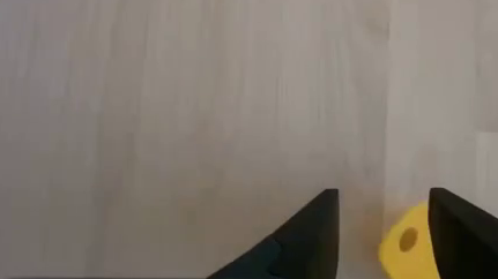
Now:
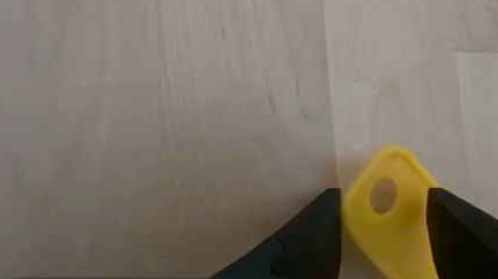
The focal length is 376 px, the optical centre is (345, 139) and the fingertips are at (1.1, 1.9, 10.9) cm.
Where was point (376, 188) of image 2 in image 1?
[405, 233]
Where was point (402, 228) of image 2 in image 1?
[424, 261]
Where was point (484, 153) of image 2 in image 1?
[491, 208]
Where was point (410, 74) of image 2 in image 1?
[444, 145]
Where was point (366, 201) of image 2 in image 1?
[397, 242]
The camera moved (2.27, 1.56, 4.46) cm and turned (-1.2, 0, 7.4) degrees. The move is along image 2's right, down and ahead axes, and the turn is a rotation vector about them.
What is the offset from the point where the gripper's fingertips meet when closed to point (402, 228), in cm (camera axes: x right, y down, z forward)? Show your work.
Match in image 1: (424, 261)
Lens distortion: small
With the camera's turn undone = (424, 261) rotated by (1.2, 0, -7.4) degrees = (438, 241)
Shift in x = 438 - 402 = 36 px
Pixels from centre = 438 - 345 = 93 px
Depth = (focal length * move right - pixels from centre * move ahead) / shift = (376 * 2.27 - 93 * 4.46) / 36 = (853.52 - 414.78) / 36 = 438.74 / 36 = 12.2 cm
Right of the camera = (x - centre x) * depth / focal length = (402 - 345) * 12.2 / 376 = 1.8 cm
Down from the camera = (y - centre y) * depth / focal length = (228 - 139) * 12.2 / 376 = 2.9 cm
Offset = (right, down, depth) - fingertips = (1.8, 2.9, 12.2) - (1.1, 1.9, 10.9) = (0.7, 1.0, 1.3) cm
If I closed now, would that point be between the fingertips? maybe
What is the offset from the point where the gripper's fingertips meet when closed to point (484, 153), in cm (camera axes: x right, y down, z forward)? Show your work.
Match in image 1: (491, 208)
Lens distortion: small
With the camera's turn undone = (491, 208) rotated by (1.2, 0, -7.4) degrees = (498, 181)
Shift in y = 181 - 153 = 28 px
Pixels from centre = 181 - 139 = 42 px
Depth = (focal length * move down - pixels from centre * move ahead) / shift = (376 * 1.56 - 42 * 4.46) / 28 = (586.56 - 187.32) / 28 = 399.24 / 28 = 14.3 cm
Right of the camera = (x - centre x) * depth / focal length = (484 - 345) * 14.3 / 376 = 5.3 cm
Down from the camera = (y - centre y) * depth / focal length = (153 - 139) * 14.3 / 376 = 0.5 cm
Offset = (right, down, depth) - fingertips = (5.3, 0.5, 14.3) - (1.1, 1.9, 10.9) = (4.2, -1.4, 3.4) cm
If I closed now, would that point be between the fingertips? no
